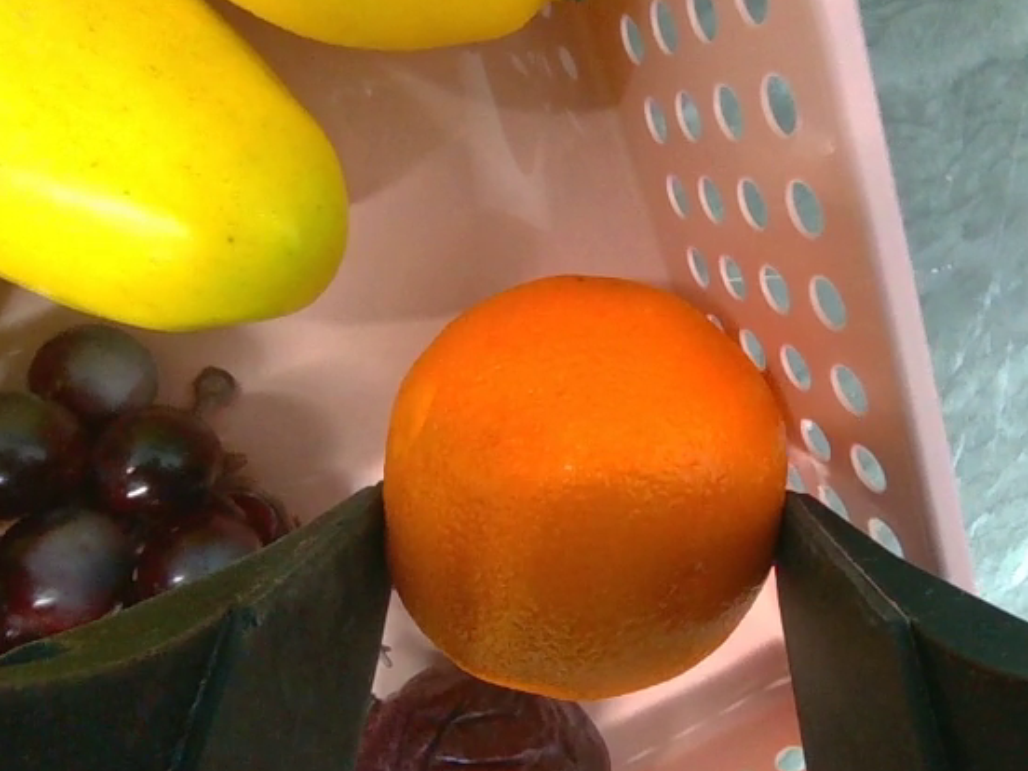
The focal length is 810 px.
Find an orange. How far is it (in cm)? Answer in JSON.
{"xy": [587, 462], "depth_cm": 11.9}
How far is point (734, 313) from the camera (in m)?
0.157
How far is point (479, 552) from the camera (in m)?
0.121
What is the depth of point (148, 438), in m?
0.137
